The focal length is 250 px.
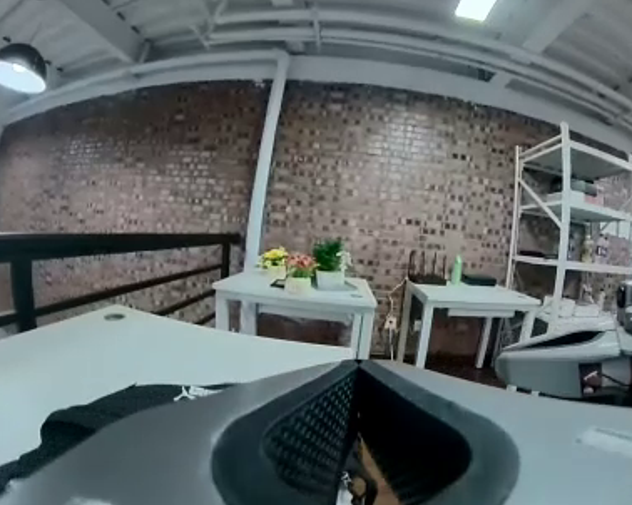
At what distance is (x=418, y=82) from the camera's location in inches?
70.74

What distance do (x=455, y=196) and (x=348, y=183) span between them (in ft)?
2.94

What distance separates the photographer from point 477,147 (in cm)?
176.5

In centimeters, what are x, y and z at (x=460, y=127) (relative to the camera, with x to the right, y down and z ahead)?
(121.3, -107.6, 177.7)

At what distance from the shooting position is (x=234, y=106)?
204.9 cm

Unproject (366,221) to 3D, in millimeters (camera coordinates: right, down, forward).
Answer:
(400, -246, 1949)

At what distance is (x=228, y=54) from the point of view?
1847mm

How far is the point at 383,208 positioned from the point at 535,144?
162.8 cm

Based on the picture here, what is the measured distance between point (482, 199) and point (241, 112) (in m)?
2.23

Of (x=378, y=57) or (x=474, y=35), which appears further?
(x=378, y=57)

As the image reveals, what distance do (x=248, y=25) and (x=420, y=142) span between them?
1.73 m

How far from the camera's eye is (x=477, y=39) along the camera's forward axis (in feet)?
3.93

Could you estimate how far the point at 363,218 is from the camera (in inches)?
76.82

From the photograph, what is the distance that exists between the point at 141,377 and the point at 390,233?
179.9 centimetres

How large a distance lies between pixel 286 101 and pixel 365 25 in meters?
0.89

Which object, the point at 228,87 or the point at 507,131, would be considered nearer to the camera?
the point at 507,131

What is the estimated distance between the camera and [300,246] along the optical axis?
80.34 inches

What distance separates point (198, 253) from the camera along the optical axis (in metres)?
2.19

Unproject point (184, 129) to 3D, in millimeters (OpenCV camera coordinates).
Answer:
(-1256, -1115, 2127)

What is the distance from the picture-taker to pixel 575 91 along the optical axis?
3.939 ft

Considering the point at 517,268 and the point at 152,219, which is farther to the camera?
the point at 152,219
